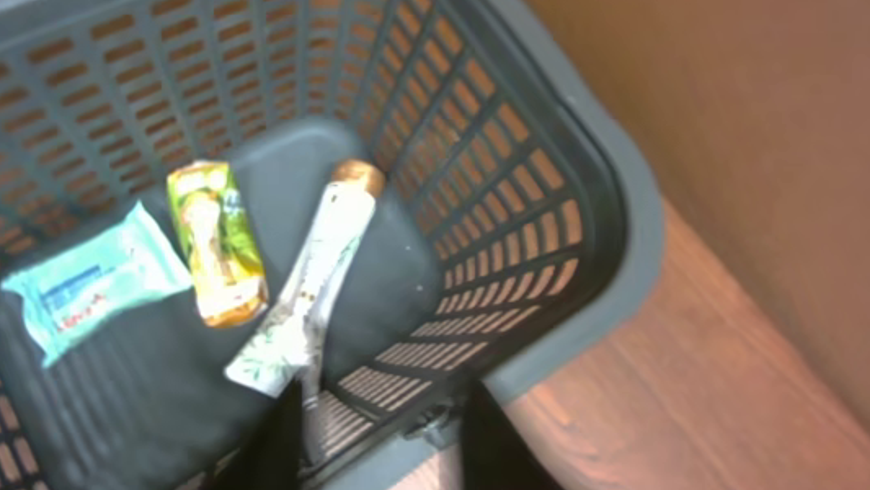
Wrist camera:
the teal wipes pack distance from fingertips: 0.400 m.
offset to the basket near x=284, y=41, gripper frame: Left 0.067 m, up 0.007 m, forward 0.344 m.
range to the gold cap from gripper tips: 0.383 m.
